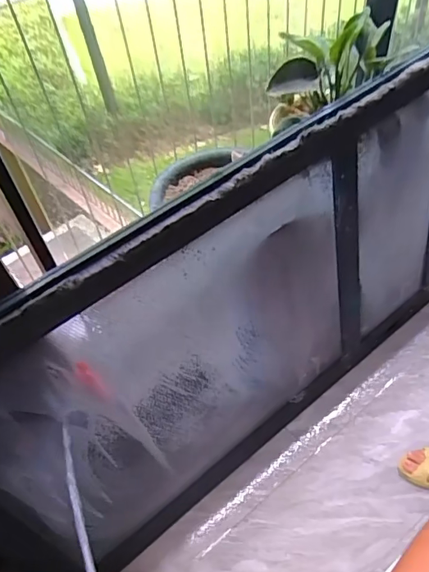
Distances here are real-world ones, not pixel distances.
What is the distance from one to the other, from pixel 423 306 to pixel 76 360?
1052mm

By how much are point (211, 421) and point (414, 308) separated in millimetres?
745

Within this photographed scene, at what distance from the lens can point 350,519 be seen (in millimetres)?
933

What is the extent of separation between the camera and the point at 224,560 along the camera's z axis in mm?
893

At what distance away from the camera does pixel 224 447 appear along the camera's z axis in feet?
3.281

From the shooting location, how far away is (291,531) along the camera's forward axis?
933 mm

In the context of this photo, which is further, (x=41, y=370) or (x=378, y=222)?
(x=378, y=222)

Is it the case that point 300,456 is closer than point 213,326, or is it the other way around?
point 213,326

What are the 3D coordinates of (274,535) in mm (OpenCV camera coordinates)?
(143, 579, 930)

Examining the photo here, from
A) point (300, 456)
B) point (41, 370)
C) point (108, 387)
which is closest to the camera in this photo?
point (41, 370)

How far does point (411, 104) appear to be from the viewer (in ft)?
3.358

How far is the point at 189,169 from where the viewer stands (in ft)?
3.570

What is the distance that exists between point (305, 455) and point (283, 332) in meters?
0.325

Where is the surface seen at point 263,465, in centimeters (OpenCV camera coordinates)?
(12.9, 46.3, 107.9)

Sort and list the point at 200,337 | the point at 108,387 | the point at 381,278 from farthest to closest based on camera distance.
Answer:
1. the point at 381,278
2. the point at 200,337
3. the point at 108,387

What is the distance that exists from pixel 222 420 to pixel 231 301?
0.279 metres

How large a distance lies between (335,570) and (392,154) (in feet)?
3.022

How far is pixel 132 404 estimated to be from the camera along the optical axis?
823 mm

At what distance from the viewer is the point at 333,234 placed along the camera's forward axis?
1014 millimetres

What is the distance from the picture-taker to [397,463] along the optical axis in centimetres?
102.5

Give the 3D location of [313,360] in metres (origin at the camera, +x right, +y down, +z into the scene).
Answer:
(0.256, 0.194, 1.128)

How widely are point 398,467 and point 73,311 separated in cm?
84.3

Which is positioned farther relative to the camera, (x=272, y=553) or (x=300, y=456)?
(x=300, y=456)
